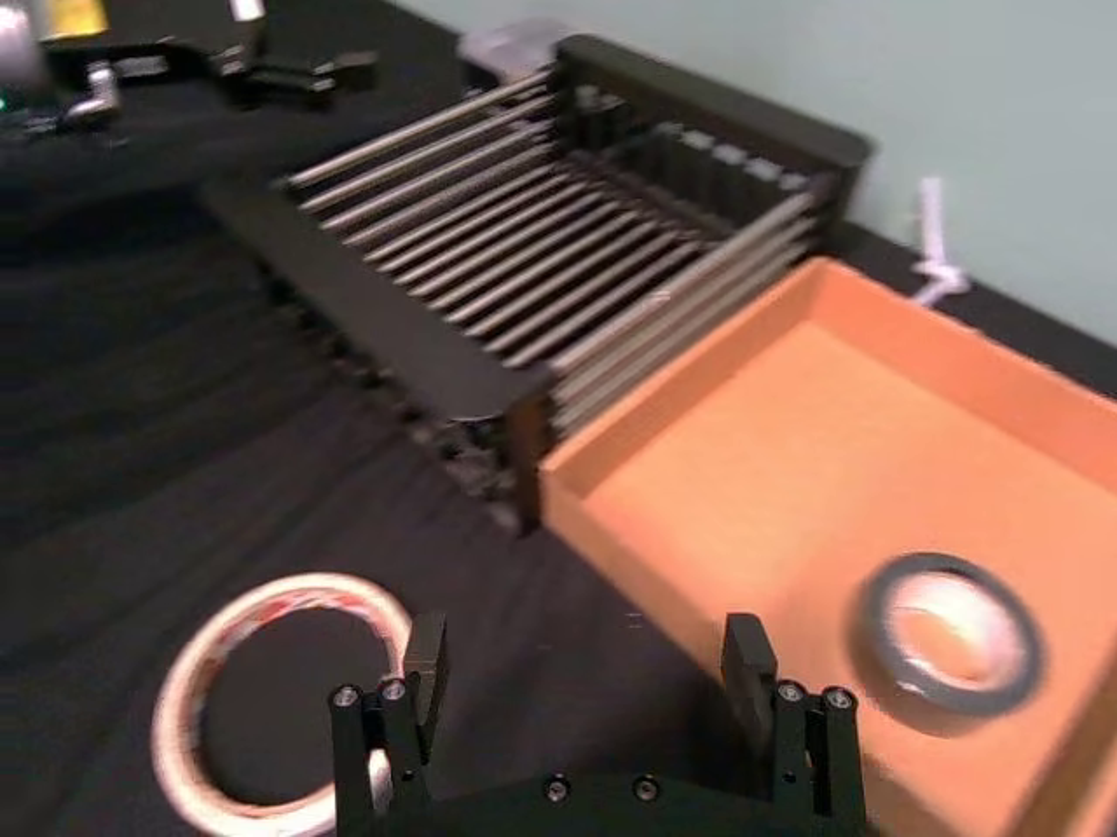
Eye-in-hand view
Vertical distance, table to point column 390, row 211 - 3.1 cm
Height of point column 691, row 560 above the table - 0.0 cm
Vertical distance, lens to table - 25.5 cm
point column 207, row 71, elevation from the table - 11.9 cm
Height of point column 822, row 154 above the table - 8.7 cm
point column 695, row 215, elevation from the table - 2.0 cm
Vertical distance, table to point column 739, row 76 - 5.5 cm
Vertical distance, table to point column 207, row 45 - 13.0 cm
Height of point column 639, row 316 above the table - 7.7 cm
